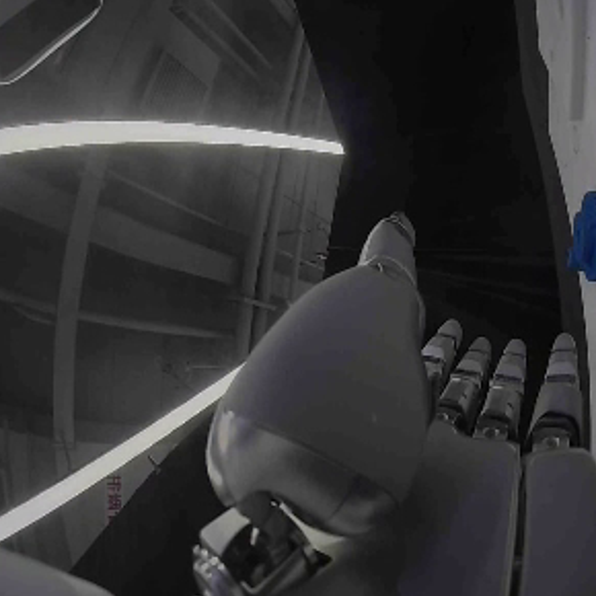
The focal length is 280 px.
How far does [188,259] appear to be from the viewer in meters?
2.08

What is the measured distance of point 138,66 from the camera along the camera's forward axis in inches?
70.13

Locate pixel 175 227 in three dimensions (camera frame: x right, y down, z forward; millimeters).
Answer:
(-1011, -426, 2197)

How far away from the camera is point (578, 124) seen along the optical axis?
123mm

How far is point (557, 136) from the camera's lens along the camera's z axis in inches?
7.11

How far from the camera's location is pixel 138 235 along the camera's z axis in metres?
1.79

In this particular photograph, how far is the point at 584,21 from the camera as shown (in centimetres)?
7.2

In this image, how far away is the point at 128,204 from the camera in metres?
1.90

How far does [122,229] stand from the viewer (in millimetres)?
1710

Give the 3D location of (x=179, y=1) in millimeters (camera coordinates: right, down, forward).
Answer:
(-1198, -1979, 1842)

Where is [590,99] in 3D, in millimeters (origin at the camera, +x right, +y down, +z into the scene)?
(187, -102, 93)

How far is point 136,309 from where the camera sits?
7.062 feet
